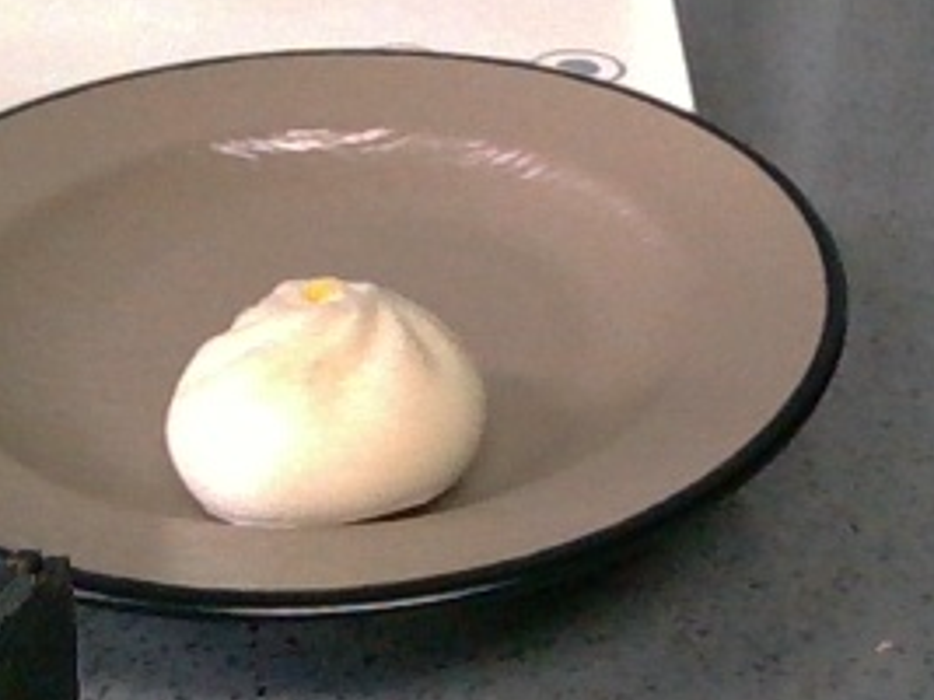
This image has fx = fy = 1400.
What's the actual width across the white bun?
approx. 0.056 m
How far from the camera would you say the white bun is?
approx. 0.238 m
Tell me the distance from the viewpoint to the beige plate.
approx. 0.347 m
